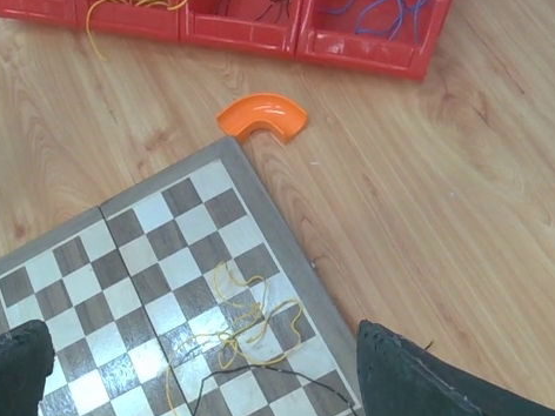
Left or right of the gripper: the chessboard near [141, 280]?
I'm going with left.

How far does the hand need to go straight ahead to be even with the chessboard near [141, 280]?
It's 202 mm.

